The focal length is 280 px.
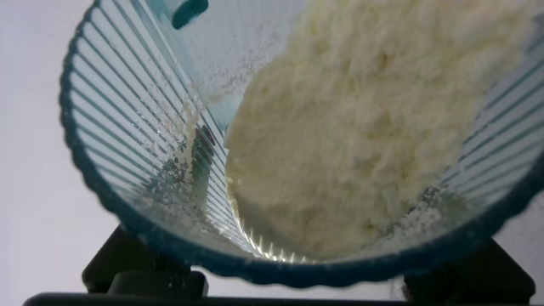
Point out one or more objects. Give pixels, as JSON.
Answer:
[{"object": "off-white clumpy powder", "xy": [365, 127]}, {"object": "cup", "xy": [127, 127]}]

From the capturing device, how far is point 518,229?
0.293 meters
